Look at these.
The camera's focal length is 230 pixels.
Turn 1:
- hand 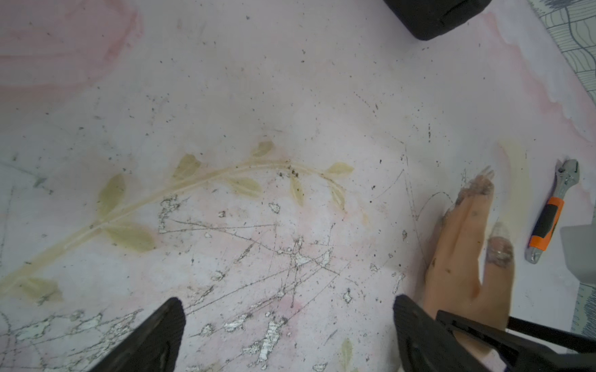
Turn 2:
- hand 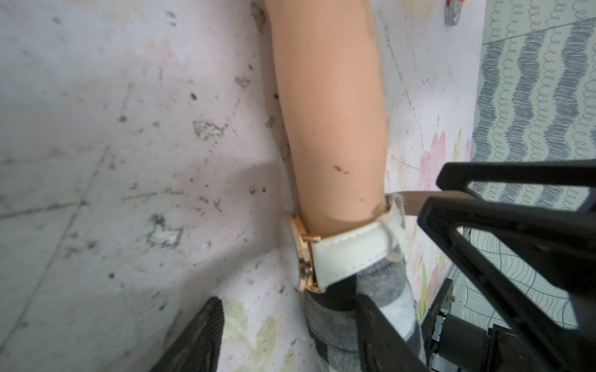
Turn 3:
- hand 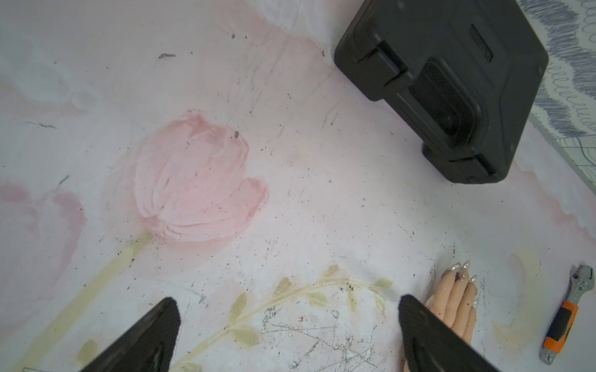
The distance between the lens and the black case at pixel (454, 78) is 23.5 cm.
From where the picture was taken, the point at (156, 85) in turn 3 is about 18.7 cm away.
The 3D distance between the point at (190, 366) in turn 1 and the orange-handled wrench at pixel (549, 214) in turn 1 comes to 53.0 cm.
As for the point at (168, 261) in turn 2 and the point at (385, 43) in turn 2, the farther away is the point at (385, 43) in turn 2.
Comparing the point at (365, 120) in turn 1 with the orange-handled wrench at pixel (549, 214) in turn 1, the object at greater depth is the orange-handled wrench at pixel (549, 214) in turn 1.
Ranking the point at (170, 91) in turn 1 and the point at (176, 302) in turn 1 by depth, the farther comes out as the point at (170, 91) in turn 1.
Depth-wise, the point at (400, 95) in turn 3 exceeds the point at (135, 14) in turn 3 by 5.3 cm.
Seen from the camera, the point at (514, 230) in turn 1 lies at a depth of 35.7 cm.
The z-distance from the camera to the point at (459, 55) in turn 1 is 28.0 cm.
